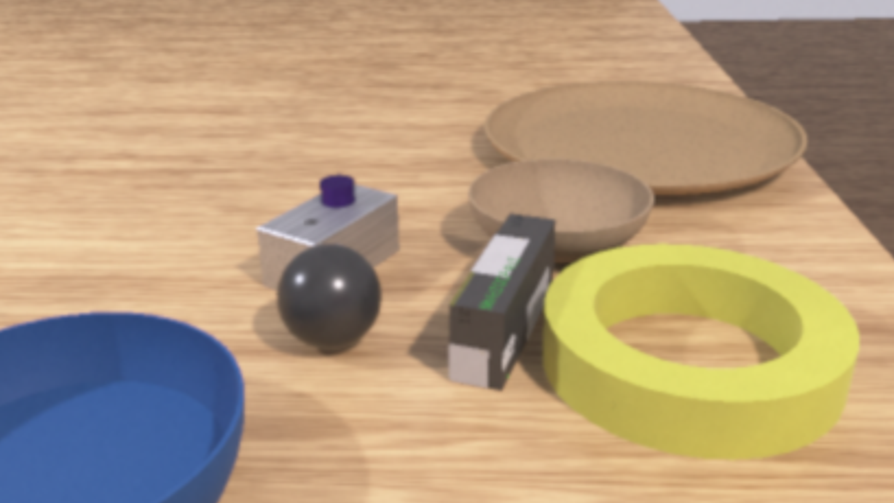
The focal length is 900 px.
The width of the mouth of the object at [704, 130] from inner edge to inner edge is 18.5 cm.
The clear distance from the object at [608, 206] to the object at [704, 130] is 0.7 cm.
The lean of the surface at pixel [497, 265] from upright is 90 deg.
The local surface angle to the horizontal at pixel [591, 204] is 41 deg.
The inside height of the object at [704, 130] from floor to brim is 1.3 cm.
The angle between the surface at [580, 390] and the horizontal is 90 deg.
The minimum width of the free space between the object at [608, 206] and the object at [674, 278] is 1.2 cm.
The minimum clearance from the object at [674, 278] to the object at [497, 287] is 0.7 cm.
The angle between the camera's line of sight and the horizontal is 27 deg.
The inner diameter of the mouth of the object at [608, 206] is 8.6 cm.
